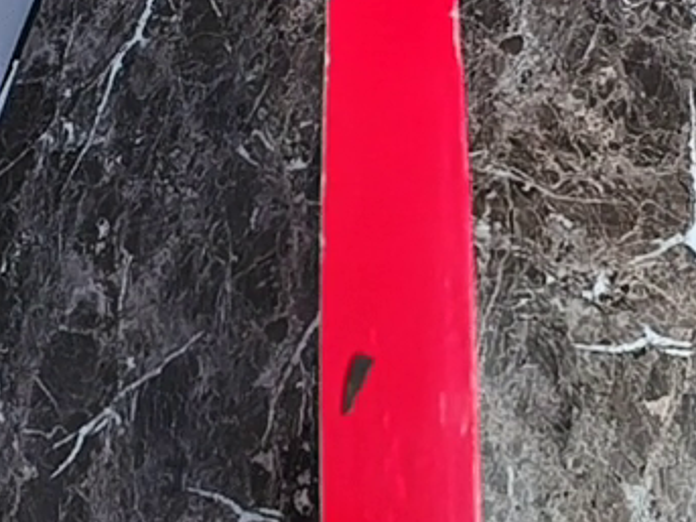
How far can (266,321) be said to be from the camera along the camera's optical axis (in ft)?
1.494

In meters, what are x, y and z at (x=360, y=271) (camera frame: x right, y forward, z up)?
(0.002, 0.091, -0.001)

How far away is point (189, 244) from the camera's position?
19.23 inches

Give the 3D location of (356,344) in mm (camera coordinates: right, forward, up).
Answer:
(1, 88, -11)

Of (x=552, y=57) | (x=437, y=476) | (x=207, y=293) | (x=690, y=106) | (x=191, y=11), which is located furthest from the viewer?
(x=191, y=11)

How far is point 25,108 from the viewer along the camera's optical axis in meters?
0.584

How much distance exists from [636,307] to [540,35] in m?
0.195

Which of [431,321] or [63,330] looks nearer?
[431,321]

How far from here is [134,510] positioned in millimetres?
452

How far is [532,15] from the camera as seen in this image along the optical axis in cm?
45.1

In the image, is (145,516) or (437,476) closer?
(437,476)

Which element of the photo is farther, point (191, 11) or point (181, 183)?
point (191, 11)

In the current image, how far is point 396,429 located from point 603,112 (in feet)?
1.269

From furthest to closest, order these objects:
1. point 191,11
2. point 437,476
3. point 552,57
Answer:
point 191,11, point 552,57, point 437,476

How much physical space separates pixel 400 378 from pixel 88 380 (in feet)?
1.496

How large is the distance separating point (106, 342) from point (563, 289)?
323 millimetres

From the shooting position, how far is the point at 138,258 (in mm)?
500

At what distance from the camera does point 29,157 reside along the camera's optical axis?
0.566m

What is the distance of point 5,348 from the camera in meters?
0.523

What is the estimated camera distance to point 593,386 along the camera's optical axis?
15.01 inches

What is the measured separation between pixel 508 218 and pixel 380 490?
356 mm

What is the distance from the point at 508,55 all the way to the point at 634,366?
22.1cm

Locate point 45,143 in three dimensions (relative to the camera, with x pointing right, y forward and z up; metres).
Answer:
(-0.264, 0.563, 0.102)
